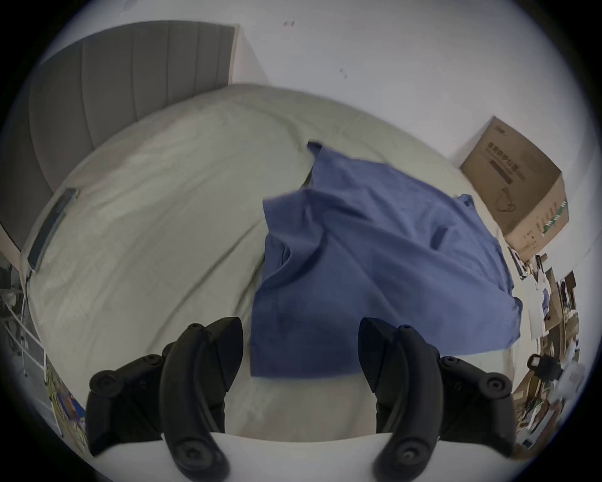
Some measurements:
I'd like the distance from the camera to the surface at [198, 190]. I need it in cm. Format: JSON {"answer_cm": 17.8}
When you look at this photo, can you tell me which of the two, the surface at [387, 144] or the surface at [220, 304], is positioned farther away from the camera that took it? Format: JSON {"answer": "surface at [387, 144]"}
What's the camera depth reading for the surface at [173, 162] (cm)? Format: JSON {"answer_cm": 19.8}
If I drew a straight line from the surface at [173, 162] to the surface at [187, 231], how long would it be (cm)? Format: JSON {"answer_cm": 14.2}
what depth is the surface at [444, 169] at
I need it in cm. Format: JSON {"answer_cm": 54.7}
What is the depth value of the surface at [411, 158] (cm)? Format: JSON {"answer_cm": 44.2}
